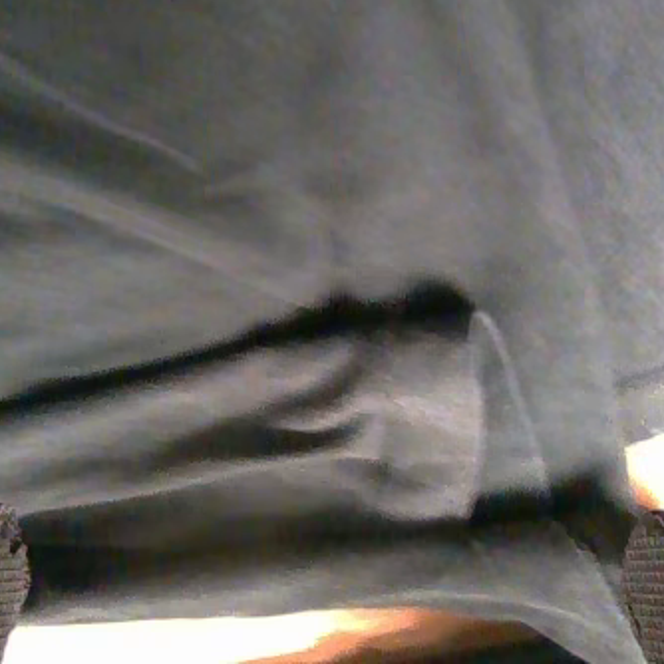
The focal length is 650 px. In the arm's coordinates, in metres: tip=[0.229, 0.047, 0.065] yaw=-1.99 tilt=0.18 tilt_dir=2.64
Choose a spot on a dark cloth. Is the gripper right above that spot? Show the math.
Dark cloth: pixel (235, 253)
Going straight down, the gripper lands at: (331, 274)
Offset right in the picture ≈ -0.022 m
Offset up in the picture ≈ 0.005 m
Picture right, in the arm's axes = (cos(yaw), sin(yaw)) = (cos(-1.99), sin(-1.99)) = (-0.407, -0.913)
Picture up, in the arm's axes = (-sin(yaw), cos(yaw)) = (0.913, -0.407)
Move = offset right × picture right + offset up × picture up = -0.022 × (-0.407, -0.913) + 0.005 × (0.913, -0.407) = (0.014, 0.018) m
New position = tip + move = (0.229, 0.047) + (0.014, 0.018) = (0.243, 0.065) m
Distance to move = √(0.014² + 0.018²) = 0.023 m
Lined up (within 0.02 m)? 0.023 ≥ 0.02, so no
